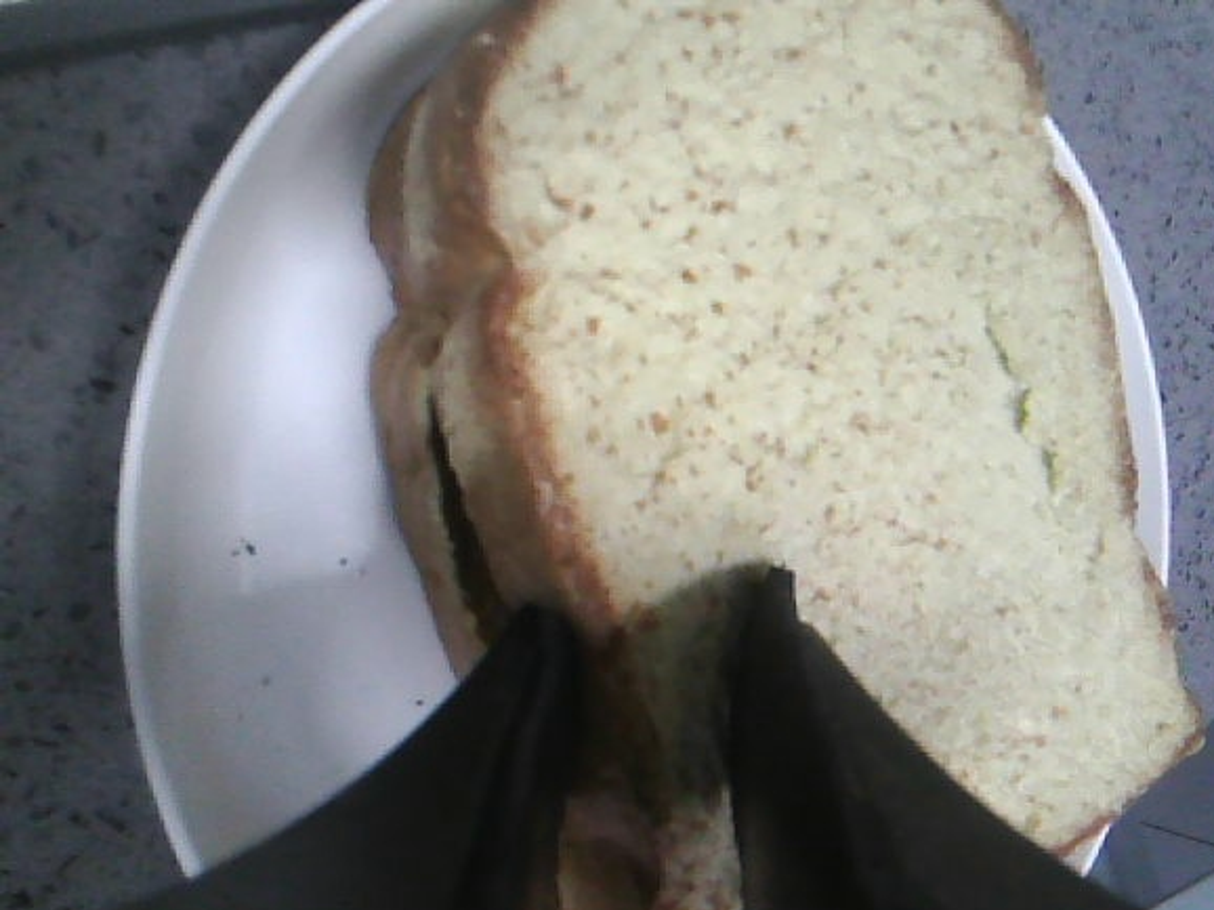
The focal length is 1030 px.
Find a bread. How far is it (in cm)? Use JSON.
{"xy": [744, 267], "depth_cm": 12.2}
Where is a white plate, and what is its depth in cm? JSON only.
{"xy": [278, 631], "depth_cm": 13.2}
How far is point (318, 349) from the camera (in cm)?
13.4
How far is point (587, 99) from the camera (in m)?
0.11
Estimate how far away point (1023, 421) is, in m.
0.15
